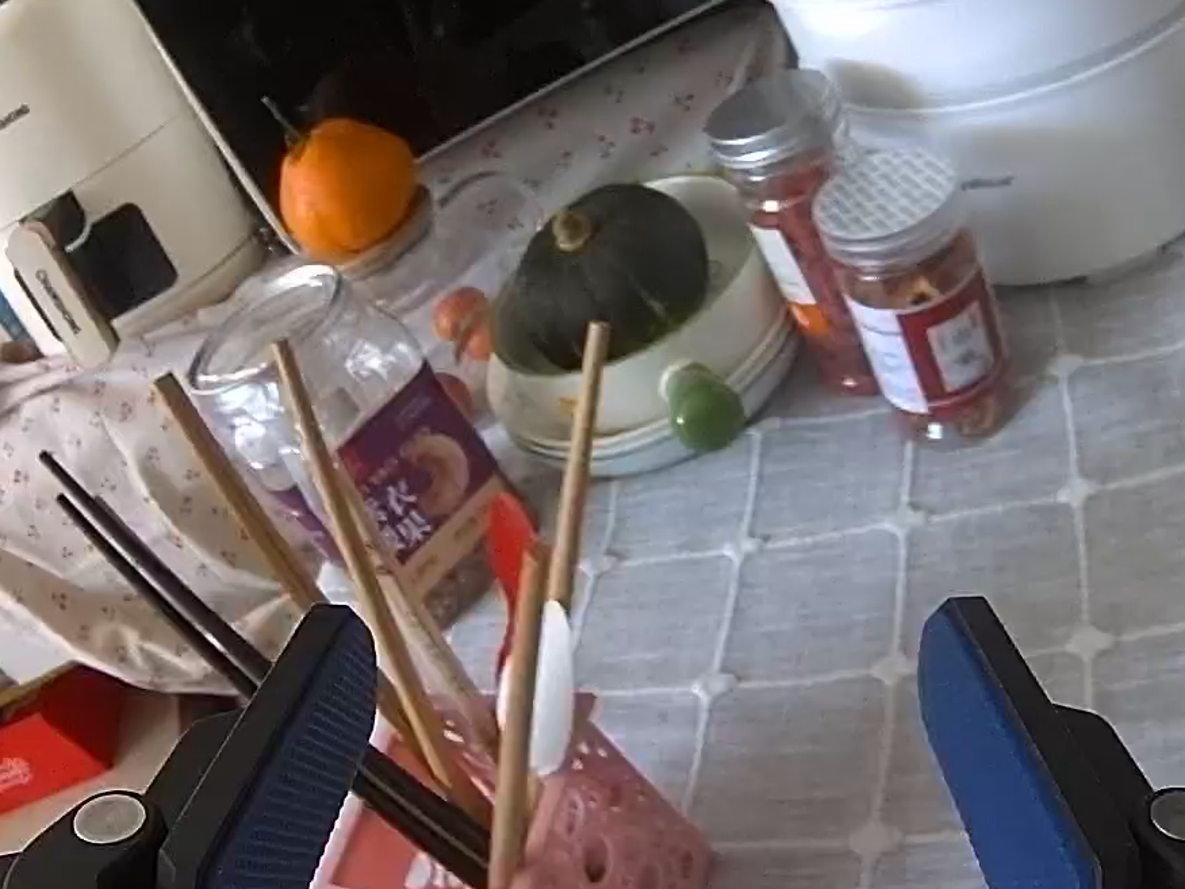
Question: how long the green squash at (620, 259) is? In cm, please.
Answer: 11.8

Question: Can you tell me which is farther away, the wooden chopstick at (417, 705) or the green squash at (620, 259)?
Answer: green squash

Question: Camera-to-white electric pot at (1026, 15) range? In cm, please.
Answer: 37.2

